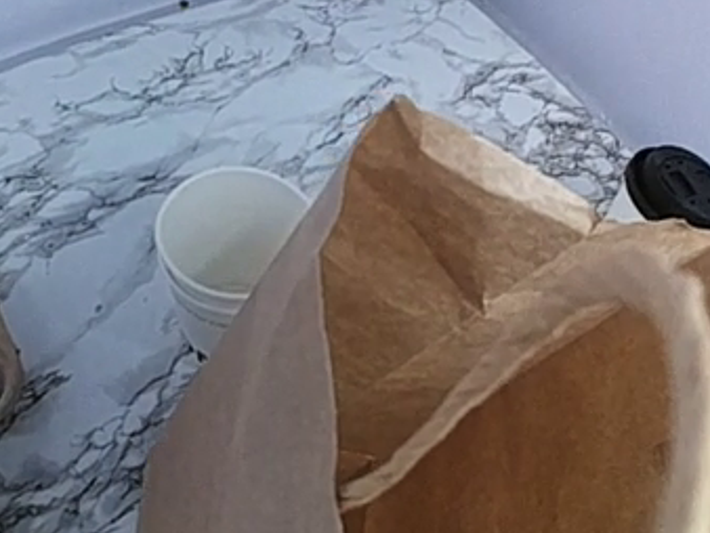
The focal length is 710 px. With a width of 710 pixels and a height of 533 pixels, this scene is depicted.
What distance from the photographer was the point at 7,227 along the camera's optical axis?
49.6cm

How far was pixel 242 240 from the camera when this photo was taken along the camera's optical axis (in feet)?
1.32

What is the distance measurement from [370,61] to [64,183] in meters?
0.31

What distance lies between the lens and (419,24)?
0.72m

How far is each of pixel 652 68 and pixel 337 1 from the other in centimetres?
33.8

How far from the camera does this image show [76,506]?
393mm

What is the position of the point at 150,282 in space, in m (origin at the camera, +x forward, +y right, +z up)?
(0.491, -0.146, -0.010)

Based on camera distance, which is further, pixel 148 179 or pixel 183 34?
pixel 183 34

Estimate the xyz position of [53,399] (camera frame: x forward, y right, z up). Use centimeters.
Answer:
(42.9, -19.7, -8.5)

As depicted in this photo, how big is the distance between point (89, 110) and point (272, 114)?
160 millimetres

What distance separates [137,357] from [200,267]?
108mm

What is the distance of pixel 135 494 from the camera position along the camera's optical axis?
406 millimetres

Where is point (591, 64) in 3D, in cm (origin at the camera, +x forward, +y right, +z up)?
(74.9, 26.5, 22.9)

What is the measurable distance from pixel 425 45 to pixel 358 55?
0.08 metres

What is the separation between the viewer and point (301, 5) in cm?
70.9

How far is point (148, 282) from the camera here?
49.1 cm

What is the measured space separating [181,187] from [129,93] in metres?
0.26

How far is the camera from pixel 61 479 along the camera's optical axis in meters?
0.40

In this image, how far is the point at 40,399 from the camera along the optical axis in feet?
1.40
